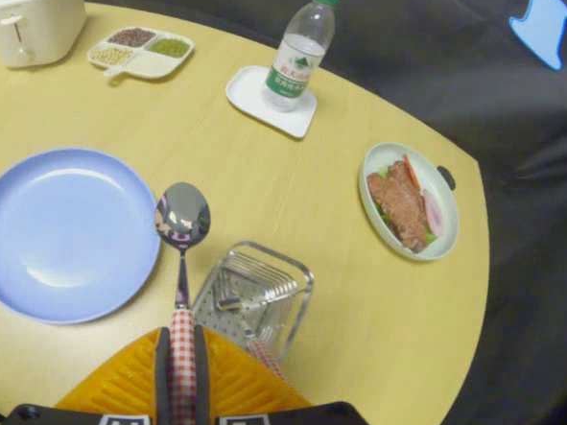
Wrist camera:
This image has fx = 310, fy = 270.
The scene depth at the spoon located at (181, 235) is 0.20 metres.
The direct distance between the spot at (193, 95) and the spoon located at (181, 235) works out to 0.32 metres.
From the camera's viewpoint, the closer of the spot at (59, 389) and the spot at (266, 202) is the spot at (59, 389).
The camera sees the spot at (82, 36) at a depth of 0.42 metres.
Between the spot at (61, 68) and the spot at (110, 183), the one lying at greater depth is the spot at (61, 68).
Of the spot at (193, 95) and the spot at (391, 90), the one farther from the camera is the spot at (391, 90).
